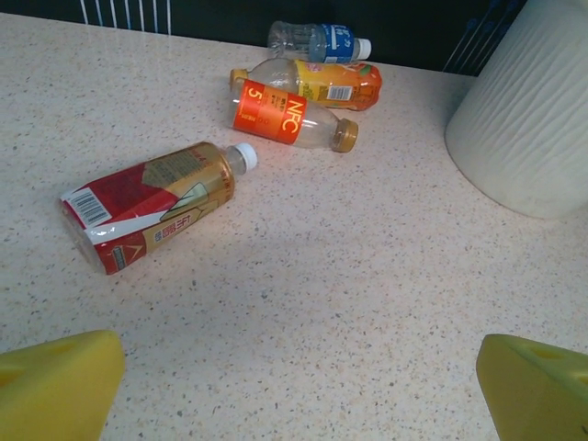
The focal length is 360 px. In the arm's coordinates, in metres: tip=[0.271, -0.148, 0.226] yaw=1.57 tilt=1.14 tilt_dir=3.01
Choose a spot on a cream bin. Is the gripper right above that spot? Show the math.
Cream bin: pixel (528, 119)
Where the gripper would land: (220, 438)
Gap right in the picture ≈ 0.295 m
Gap up in the picture ≈ 0.312 m
Picture right, in the arm's axes = (cos(yaw), sin(yaw)) = (cos(1.57), sin(1.57)) = (0.001, 1.000)
Picture up, in the arm's axes = (-sin(yaw), cos(yaw)) = (-1.000, 0.001)
Move = gap right * picture right + gap up * picture up = 0.295 * (0.001, 1.000) + 0.312 * (-1.000, 0.001) = (-0.312, 0.295) m
Goal = tip + move = (0.271, -0.148) + (-0.312, 0.295) = (-0.041, 0.147) m
Length of the move = sqrt((-0.312)^2 + 0.295^2) = 0.429 m
Lined up (within 0.02 m)? 0.429 >= 0.02, so no
